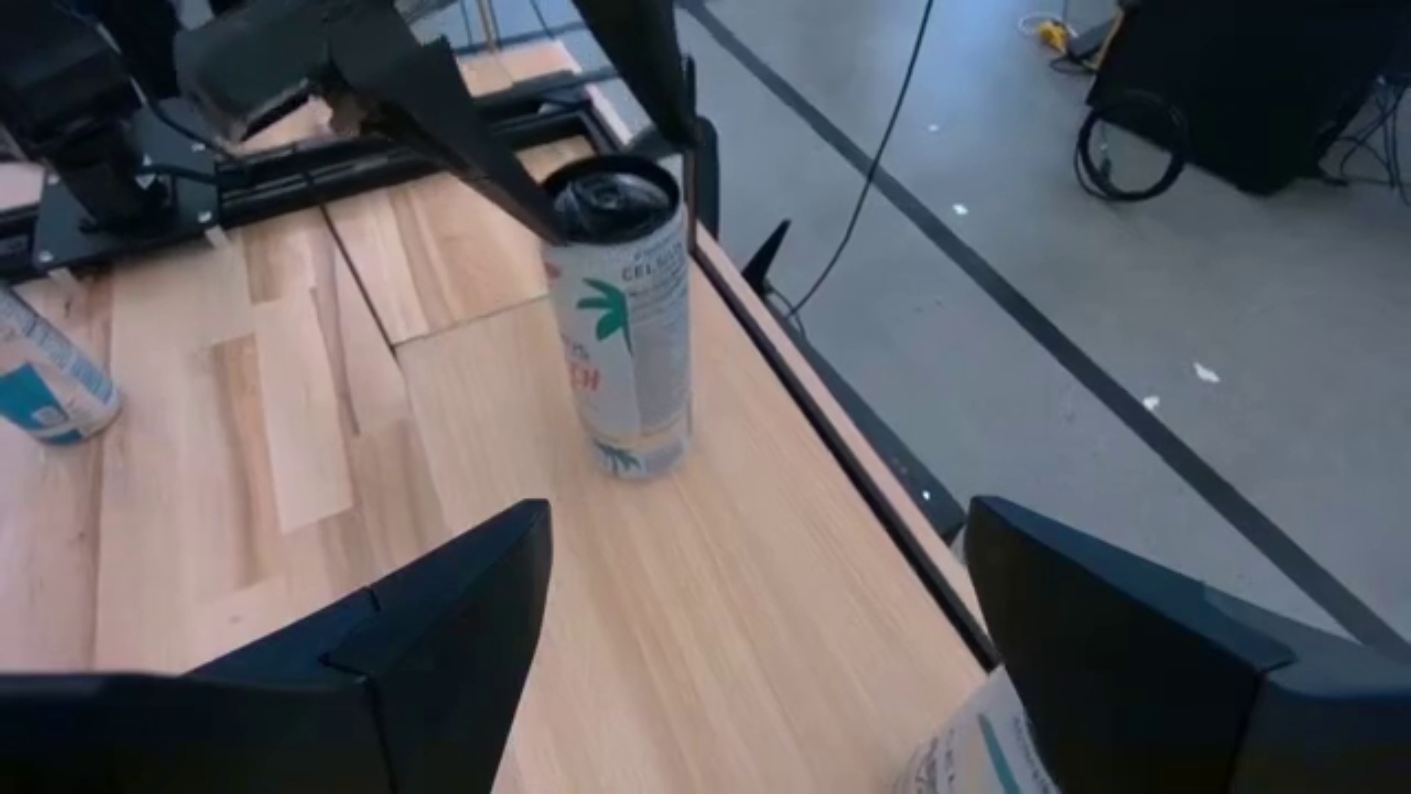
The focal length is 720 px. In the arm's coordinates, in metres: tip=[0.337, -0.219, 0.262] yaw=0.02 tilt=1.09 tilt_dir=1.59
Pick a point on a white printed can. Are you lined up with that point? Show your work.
White printed can: at (622, 320)
Spot straight below the gripper: below the picture
Error right in the picture ≈ -0.041 m
Error up in the picture ≈ 0.149 m
Picture right, in the arm's axes = (cos(yaw), sin(yaw)) = (cos(0.02), sin(0.02)) = (1.000, 0.020)
Picture up, in the arm's axes = (-sin(yaw), cos(yaw)) = (-0.020, 1.000)
Move = error right * picture right + error up * picture up = -0.041 * (1.000, 0.020) + 0.149 * (-0.020, 1.000) = (-0.044, 0.148) m
Target = tip + move = (0.337, -0.219) + (-0.044, 0.148) = (0.293, -0.071) m
Distance to move = sqrt((-0.044)^2 + 0.148^2) = 0.154 m
Lined up (within 0.02 m)? 0.154 >= 0.02, so no
